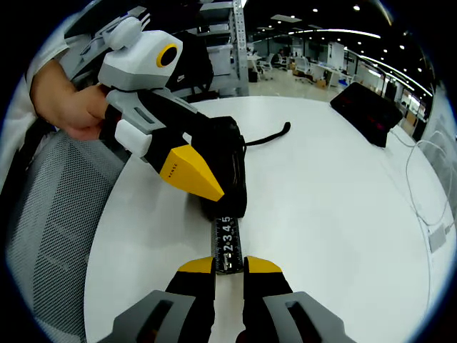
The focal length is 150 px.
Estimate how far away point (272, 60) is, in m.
3.765
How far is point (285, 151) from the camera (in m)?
0.230
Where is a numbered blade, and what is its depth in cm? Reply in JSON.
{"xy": [227, 255], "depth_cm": 11.2}
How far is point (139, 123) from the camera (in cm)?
8.8
